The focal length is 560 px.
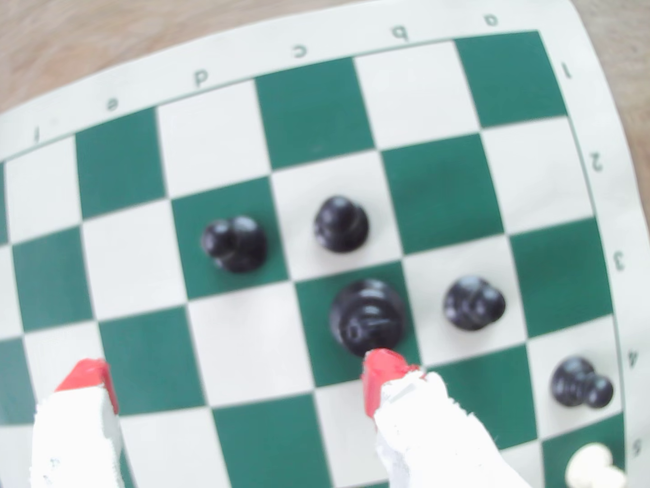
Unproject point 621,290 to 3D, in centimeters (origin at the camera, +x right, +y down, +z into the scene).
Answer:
(10.9, 1.6, 17.7)

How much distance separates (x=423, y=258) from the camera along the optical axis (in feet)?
0.60

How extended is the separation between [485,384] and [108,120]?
0.17 m

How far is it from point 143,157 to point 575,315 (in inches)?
6.53

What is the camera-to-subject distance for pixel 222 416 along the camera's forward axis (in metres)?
0.18

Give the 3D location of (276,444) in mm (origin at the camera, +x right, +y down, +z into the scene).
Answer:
(-16, 69, 181)

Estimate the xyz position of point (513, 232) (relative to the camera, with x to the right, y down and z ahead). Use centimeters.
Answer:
(6.5, -0.4, 18.2)

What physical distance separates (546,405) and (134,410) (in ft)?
0.49

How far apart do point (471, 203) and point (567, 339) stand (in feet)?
0.20

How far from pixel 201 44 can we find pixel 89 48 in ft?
0.17

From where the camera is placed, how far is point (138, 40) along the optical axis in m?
0.20

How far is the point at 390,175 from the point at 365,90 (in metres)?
0.03

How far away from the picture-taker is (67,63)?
0.20m

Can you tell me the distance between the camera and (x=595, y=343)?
0.18 metres

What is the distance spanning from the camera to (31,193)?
19.7 cm

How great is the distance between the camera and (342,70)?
0.629 feet

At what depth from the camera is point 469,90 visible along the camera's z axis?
188 millimetres

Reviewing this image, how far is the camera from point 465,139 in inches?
7.33
